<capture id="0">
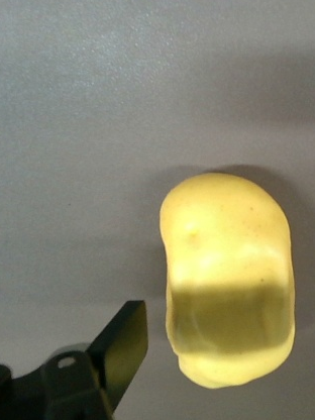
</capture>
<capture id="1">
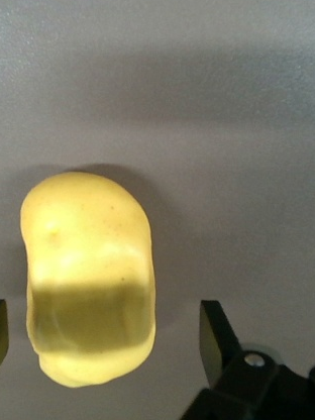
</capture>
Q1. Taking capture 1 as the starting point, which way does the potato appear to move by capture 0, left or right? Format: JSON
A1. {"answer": "right"}

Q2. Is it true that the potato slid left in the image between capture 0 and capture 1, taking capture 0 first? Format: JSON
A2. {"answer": "yes"}

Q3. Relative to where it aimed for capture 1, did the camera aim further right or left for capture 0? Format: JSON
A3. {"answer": "left"}

